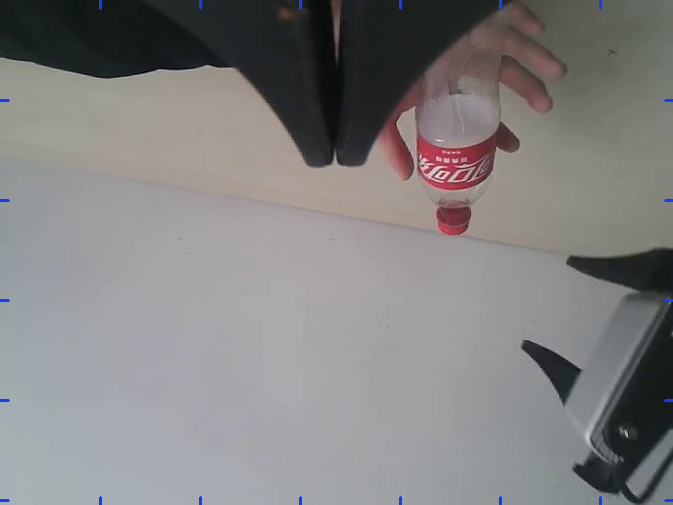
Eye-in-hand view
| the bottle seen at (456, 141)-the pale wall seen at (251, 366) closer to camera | the bottle |
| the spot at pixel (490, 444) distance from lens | 72.0 centimetres |
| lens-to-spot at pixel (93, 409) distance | 63.9 centimetres |
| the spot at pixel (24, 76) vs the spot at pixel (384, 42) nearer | the spot at pixel (384, 42) |
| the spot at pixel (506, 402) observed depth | 74.9 centimetres |
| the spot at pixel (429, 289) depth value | 79.8 centimetres |
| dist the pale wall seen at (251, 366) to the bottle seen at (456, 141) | 49.4 centimetres |
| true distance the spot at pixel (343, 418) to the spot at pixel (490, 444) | 20.9 centimetres |
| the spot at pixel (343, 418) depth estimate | 69.5 centimetres |
